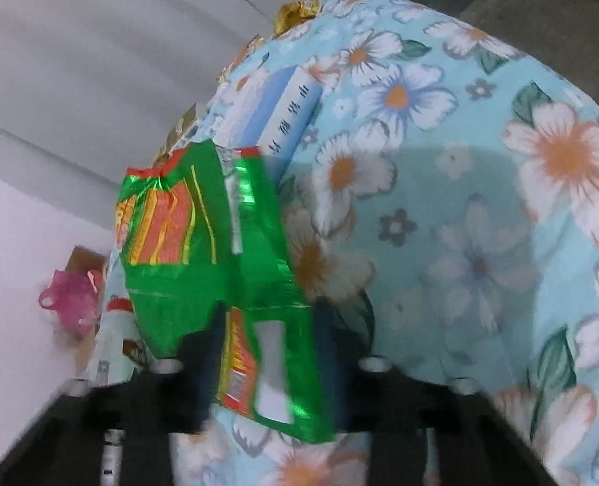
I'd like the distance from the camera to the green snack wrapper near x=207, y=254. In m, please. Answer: 0.182 metres
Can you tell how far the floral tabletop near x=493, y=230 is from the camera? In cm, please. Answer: 10.2 centimetres
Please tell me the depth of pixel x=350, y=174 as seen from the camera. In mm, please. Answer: 162 millimetres
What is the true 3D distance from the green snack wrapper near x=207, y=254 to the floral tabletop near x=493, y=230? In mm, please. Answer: 155 millimetres
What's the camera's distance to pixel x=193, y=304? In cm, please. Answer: 17.5 centimetres
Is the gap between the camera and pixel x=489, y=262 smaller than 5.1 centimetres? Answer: No
